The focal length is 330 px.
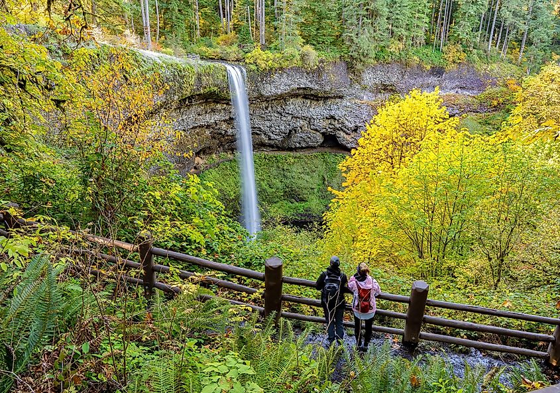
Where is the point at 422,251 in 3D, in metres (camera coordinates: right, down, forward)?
(4.77, 1.84, 10.89)

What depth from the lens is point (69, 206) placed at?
20.2 ft

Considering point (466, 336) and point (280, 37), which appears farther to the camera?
point (280, 37)

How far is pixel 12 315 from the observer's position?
8.88ft

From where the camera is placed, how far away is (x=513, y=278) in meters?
8.56

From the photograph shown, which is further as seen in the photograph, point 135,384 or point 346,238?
point 346,238

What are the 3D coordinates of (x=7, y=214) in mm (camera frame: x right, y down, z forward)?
(-4284, 281, 5117)

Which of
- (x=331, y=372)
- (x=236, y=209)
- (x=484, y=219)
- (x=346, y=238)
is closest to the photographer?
(x=331, y=372)

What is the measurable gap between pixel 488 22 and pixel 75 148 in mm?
56241

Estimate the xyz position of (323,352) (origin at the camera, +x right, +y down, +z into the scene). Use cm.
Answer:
(55, 196, 409)

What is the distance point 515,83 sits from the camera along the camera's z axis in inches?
1388

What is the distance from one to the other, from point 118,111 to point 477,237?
32.3 ft

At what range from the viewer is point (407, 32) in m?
32.6

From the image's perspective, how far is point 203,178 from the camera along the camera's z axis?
79.0 feet

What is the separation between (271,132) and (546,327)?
2447 centimetres

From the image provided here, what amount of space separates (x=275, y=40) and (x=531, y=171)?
25047 millimetres

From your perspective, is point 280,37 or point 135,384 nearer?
point 135,384

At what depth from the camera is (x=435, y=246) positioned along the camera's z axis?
10734mm

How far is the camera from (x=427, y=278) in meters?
9.48

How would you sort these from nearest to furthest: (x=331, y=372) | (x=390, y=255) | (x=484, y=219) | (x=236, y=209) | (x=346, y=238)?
(x=331, y=372) < (x=484, y=219) < (x=390, y=255) < (x=346, y=238) < (x=236, y=209)

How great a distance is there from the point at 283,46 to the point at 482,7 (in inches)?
1101

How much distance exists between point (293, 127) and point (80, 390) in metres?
27.7

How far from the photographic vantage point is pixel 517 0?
41.2 meters
